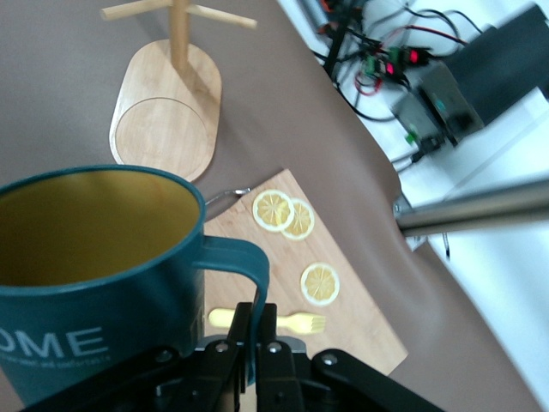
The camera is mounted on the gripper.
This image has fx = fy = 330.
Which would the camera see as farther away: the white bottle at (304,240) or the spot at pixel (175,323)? no white bottle visible
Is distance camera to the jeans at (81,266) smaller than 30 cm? jeans not found
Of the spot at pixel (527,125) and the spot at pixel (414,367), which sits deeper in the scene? the spot at pixel (527,125)
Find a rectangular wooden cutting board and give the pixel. (360,318)
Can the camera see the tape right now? no
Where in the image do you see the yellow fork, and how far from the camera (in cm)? (301,323), 44.4 cm
